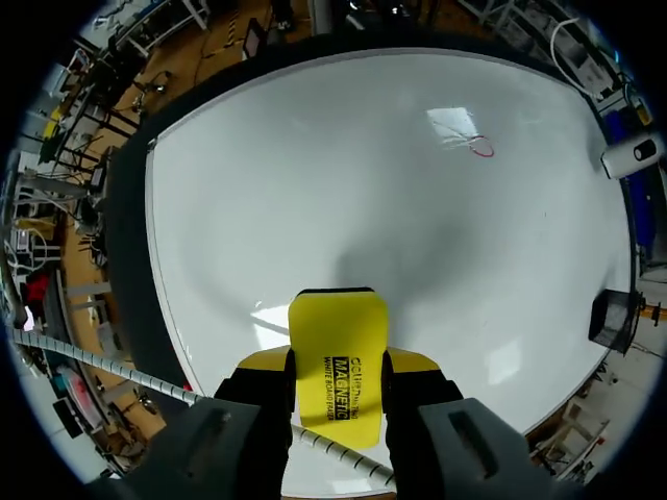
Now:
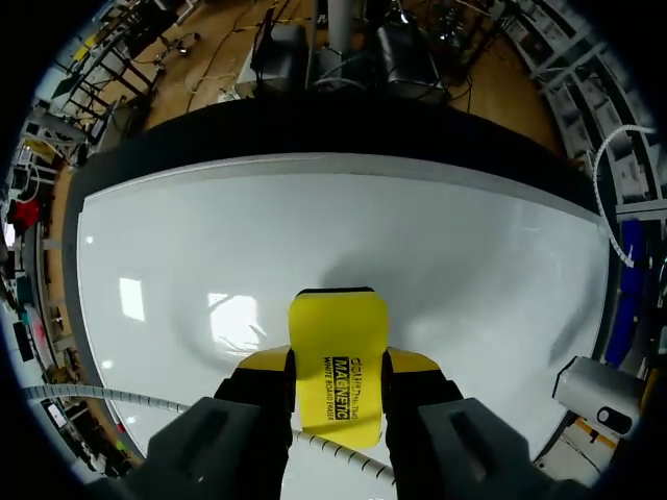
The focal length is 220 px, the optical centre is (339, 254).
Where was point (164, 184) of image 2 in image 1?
[310, 67]
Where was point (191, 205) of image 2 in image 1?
[352, 71]
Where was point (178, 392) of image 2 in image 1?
[370, 245]
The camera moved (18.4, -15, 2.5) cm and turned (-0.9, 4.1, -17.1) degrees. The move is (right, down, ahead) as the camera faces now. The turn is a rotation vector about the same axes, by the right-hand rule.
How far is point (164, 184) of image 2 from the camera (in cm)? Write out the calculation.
Match in image 1: (310, 67)
Lens distortion: too large to triangulate
Depth by eye ≈ 15.0 cm
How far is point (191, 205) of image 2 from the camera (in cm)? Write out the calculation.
Match in image 1: (352, 71)
Lens distortion: too large to triangulate
Depth by eye ≈ 15.0 cm
